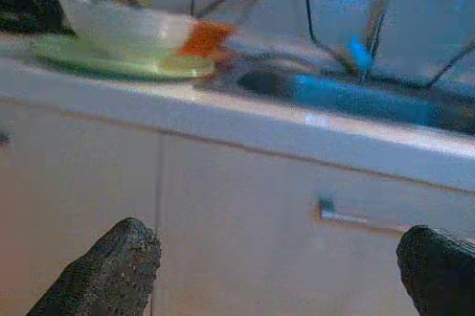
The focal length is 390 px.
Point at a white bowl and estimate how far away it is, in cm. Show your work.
Pixel: (153, 31)
Edge pixels: (70, 23), (184, 42)
Size in the image = √((184 − 70)² + (42 − 23)²) = 116 px
Actual size ≈ 12.5 cm
Distance = focal length × actual size ÷ size in the image = 390 × 12.5 ÷ 116 = 42.0 cm
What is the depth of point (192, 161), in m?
0.411
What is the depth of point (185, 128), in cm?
39.3
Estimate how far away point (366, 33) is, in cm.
78.5
